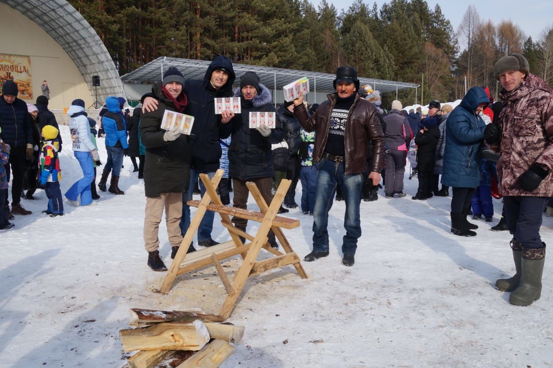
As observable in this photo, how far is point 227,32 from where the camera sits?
36.6 m

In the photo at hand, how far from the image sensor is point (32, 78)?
28.4 meters

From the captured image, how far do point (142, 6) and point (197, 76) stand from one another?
9695mm

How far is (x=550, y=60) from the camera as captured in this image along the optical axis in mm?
46438

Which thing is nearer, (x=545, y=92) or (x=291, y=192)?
(x=545, y=92)

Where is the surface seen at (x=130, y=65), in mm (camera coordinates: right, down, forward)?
(-11096, -9038, 34188)

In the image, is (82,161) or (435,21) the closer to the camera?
(82,161)

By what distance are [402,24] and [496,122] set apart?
2248 inches

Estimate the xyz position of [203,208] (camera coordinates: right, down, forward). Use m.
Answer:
(-0.63, 0.21, 3.87)

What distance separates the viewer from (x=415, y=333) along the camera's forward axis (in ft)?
10.3

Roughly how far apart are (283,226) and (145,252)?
240 centimetres

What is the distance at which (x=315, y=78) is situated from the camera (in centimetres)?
2906

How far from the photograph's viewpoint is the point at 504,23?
63906 millimetres

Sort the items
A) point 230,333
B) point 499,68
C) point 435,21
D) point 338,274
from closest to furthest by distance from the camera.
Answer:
point 230,333 → point 499,68 → point 338,274 → point 435,21

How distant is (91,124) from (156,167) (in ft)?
19.3

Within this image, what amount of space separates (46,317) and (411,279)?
3.12m

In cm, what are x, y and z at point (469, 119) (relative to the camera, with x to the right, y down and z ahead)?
(247, -82, 576)

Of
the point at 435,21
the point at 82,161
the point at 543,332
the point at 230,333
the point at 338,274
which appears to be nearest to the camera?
the point at 230,333

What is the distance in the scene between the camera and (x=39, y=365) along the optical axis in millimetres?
2723

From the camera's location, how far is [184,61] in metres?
23.4

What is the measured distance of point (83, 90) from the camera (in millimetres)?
30953

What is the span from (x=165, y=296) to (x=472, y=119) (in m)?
4.39

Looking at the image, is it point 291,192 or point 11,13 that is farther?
point 11,13
